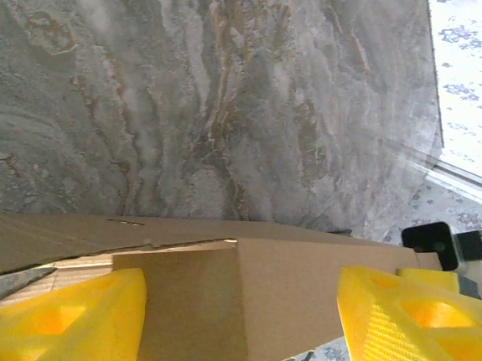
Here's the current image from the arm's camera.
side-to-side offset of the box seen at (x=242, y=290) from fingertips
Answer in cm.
right 0.1 centimetres
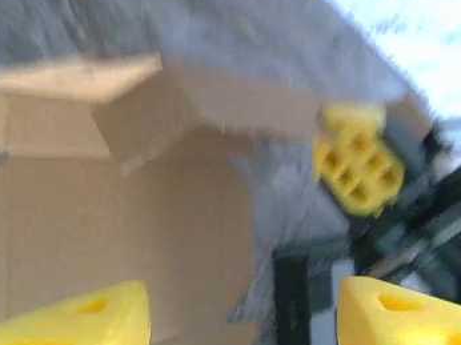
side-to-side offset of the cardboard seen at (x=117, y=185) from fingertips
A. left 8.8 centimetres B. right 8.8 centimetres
A
